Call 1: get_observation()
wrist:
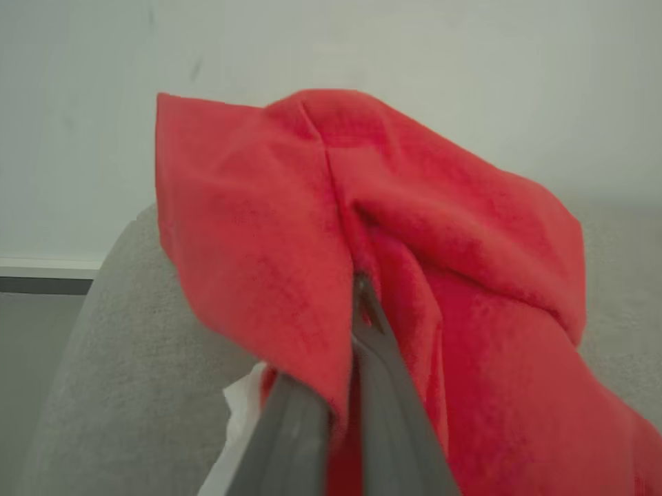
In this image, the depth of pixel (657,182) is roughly 37.4 centimetres.
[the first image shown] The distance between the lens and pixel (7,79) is 29.1 centimetres.
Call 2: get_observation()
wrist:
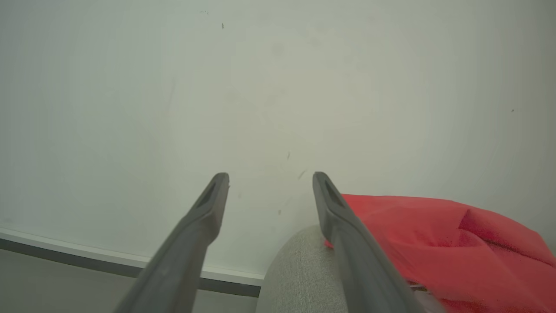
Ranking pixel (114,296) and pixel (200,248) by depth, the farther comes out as pixel (114,296).
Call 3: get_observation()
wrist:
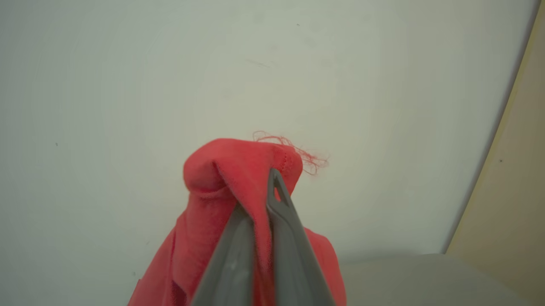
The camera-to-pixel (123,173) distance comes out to 39.2 centimetres.
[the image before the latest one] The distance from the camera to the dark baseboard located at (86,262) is 49.3 centimetres.
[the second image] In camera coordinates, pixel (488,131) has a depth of 37.7 centimetres.
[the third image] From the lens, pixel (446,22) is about 42.6 centimetres away.
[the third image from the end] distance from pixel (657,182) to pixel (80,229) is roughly 69.2 centimetres
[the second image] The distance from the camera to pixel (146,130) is 39.3 centimetres.
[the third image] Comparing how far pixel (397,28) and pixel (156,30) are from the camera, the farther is pixel (397,28).
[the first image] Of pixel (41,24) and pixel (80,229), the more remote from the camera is pixel (80,229).
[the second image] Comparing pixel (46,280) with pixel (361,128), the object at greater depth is pixel (46,280).
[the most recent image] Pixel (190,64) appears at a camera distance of 36.2 centimetres.
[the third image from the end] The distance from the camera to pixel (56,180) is 36.1 centimetres.
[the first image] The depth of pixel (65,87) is 29.9 centimetres.
